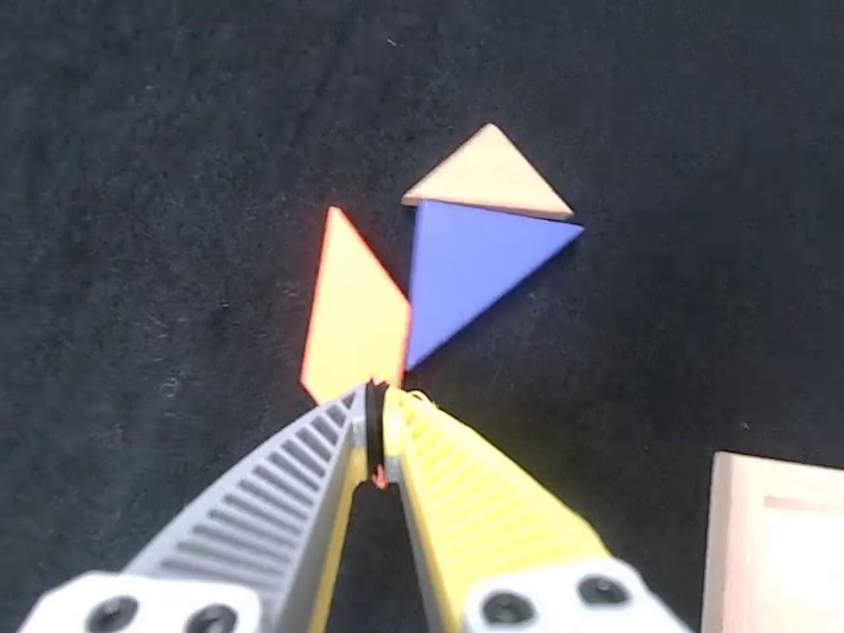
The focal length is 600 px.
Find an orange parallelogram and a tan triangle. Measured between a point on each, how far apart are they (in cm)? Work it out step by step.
Orange parallelogram: pixel (354, 310), depth ~ 16.0 cm
Tan triangle: pixel (488, 178), depth ~ 17.0 cm
Difference in the image plane ~ 5.3 cm
Depth difference = 17.0 - 16.0 = 1.0 cm
Total distance = sqrt(difference in the image plane**2 + depth difference**2) = sqrt(5.3**2 + 1.0**2) = 5.4 cm
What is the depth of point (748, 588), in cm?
16.8
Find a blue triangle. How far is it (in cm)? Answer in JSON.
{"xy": [468, 271], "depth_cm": 16.6}
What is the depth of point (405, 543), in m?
0.16
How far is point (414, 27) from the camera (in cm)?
18.1
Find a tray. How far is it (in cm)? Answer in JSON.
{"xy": [778, 541], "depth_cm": 17.3}
